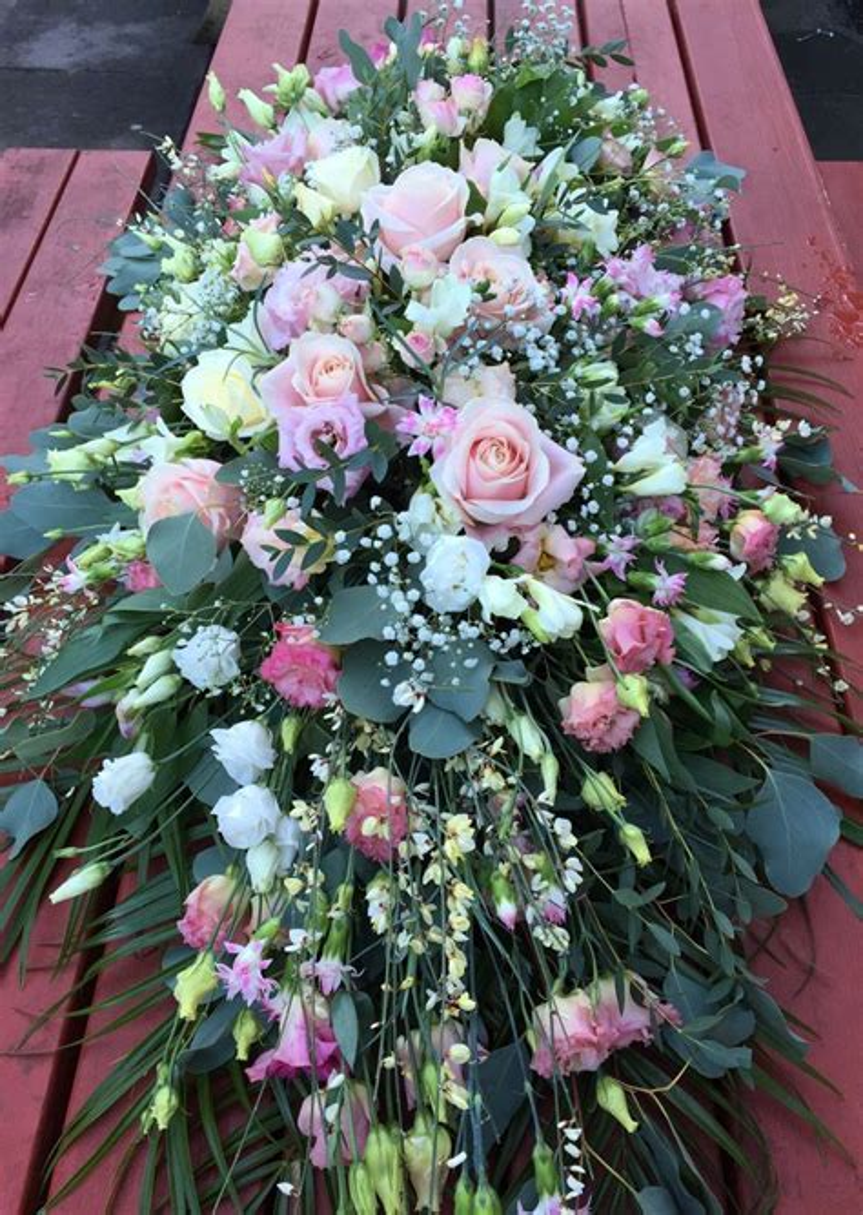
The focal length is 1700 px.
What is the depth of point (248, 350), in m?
1.061
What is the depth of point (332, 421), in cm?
97.9
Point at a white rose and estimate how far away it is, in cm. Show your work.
Location: (224, 396)
Edges: (199, 356), (252, 434)
Size in pixels = √((252 - 199)² + (434 - 356)²) = 94 px
Physical size ≈ 5.8 cm
Depth = focal length × physical size / size in pixels = 1700 × 5.8 / 94 = 104.9 cm
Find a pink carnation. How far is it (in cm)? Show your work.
Location: (377, 815)
Edges: (375, 860), (381, 767)
Size in pixels = √((381 - 375)² + (860 - 767)²) = 93 px
Physical size ≈ 5.2 cm
Depth = focal length × physical size / size in pixels = 1700 × 5.2 / 93 = 95.1 cm
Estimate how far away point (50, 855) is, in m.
1.079
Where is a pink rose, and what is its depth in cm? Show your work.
Location: (503, 467)
Edges: (448, 441), (570, 496)
Size in pixels = √((570 - 448)² + (496 - 441)²) = 134 px
Physical size ≈ 7.7 cm
Depth = focal length × physical size / size in pixels = 1700 × 7.7 / 134 = 97.7 cm
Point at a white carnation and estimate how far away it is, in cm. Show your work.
Location: (454, 572)
Edges: (439, 611), (468, 538)
Size in pixels = √((468 - 439)² + (611 - 538)²) = 79 px
Physical size ≈ 4.4 cm
Depth = focal length × physical size / size in pixels = 1700 × 4.4 / 79 = 94.7 cm
